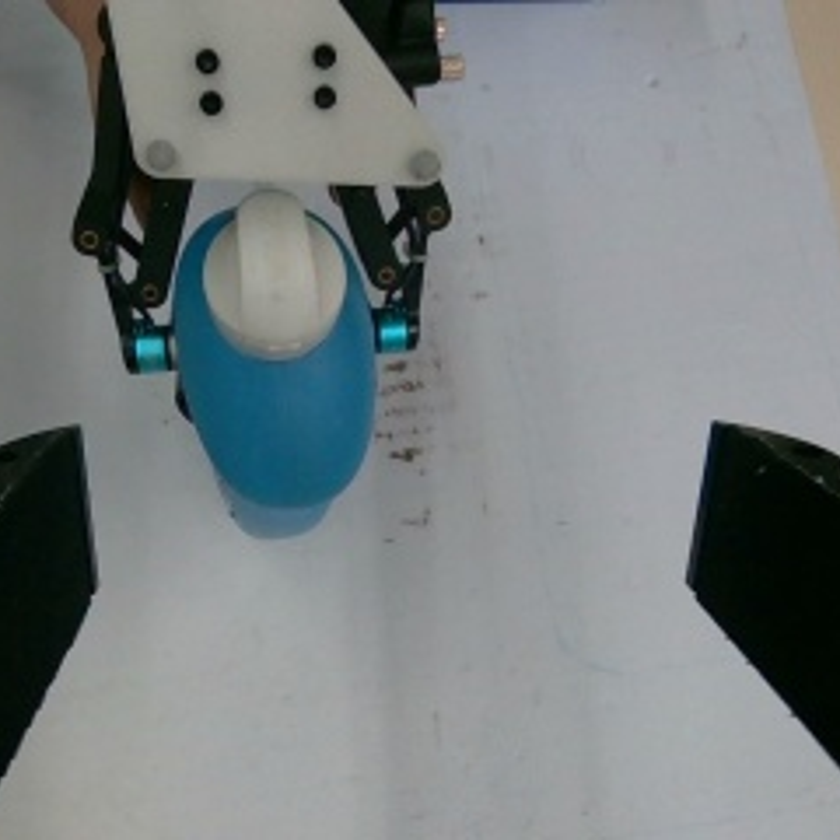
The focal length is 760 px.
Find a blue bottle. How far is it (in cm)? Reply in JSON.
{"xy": [271, 323], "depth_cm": 18.3}
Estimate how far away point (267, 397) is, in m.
0.20
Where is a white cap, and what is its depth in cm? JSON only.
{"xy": [271, 264], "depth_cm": 17.7}
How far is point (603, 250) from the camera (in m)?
0.41
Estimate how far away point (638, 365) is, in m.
0.40
